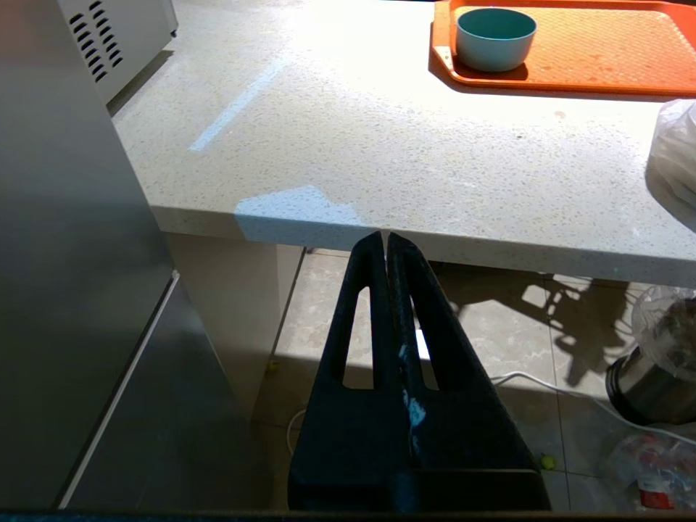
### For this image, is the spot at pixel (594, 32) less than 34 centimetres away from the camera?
No.

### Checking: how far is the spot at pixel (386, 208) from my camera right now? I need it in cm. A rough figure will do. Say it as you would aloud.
Forty-three centimetres.

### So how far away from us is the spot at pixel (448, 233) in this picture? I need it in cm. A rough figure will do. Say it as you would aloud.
Forty-one centimetres.

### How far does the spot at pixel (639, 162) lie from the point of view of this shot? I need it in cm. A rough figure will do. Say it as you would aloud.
Forty-five centimetres.

